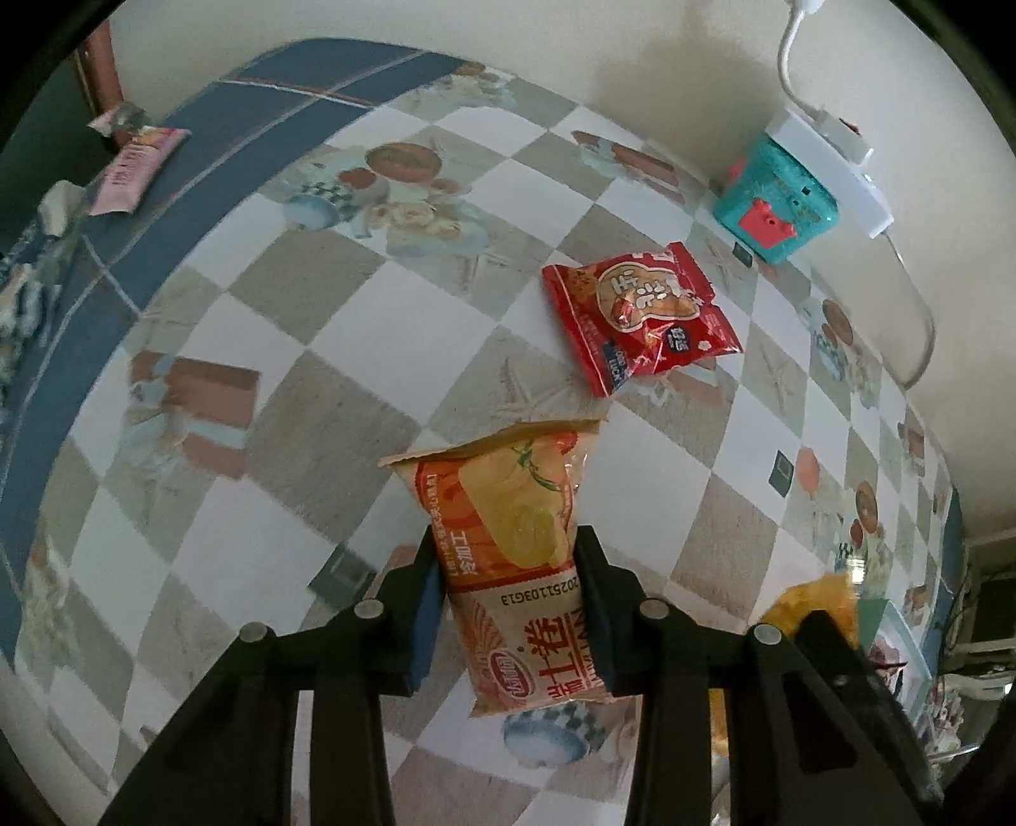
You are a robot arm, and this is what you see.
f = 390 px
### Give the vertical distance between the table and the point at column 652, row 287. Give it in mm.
Its height is 38 millimeters.

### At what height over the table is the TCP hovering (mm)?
The drop is 26 millimeters.

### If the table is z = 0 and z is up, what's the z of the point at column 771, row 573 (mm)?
It's 0 millimeters up.

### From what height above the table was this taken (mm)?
It's 158 millimeters up.

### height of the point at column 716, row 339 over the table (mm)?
It's 34 millimeters up.

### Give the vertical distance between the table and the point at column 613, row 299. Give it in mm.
Its height is 27 millimeters.

